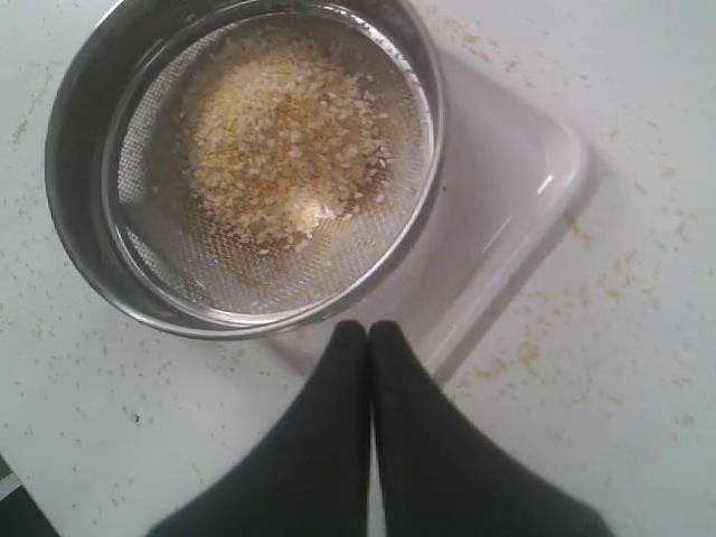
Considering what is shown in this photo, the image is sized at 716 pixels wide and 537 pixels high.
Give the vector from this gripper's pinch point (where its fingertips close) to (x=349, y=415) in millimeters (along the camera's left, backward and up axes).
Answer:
(1, 28, 3)

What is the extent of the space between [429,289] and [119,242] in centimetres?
16.0

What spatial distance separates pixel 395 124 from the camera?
273 millimetres

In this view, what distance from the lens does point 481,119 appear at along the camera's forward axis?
12.04 inches

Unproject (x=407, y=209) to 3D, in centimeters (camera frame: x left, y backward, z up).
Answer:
(-2.5, -26.4, 1.7)

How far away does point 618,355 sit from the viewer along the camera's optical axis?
0.266m

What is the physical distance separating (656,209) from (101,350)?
0.312 metres

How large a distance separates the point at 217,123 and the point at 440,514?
251 mm

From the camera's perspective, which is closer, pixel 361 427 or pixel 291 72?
pixel 361 427

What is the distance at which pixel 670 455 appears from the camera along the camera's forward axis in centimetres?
25.1

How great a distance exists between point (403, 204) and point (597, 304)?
0.355ft

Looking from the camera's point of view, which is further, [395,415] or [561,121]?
[561,121]

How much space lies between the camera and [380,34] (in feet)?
0.910

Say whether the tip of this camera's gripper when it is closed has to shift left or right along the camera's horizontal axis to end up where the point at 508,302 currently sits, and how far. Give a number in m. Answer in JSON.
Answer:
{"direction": "right", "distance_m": 0.078}

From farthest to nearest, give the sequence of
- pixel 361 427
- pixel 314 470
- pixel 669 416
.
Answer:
pixel 669 416 > pixel 361 427 > pixel 314 470

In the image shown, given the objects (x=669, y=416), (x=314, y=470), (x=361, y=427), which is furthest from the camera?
(x=669, y=416)

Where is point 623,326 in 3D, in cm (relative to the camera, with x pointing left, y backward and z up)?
(-12.9, -26.9, -4.0)

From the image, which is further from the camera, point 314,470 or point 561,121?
point 561,121

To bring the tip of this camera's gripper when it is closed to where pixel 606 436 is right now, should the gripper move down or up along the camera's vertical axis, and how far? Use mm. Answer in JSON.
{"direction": "down", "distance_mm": 57}

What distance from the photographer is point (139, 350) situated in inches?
12.54

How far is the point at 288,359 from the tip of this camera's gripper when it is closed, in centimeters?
18.4

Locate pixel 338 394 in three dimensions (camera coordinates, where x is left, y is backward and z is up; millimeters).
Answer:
(3, -95, -26)

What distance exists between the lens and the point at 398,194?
0.268 meters

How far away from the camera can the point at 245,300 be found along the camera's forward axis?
273mm

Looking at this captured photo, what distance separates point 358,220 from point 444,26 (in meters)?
0.139

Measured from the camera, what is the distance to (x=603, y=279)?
0.275m

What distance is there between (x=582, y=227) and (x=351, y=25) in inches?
6.17
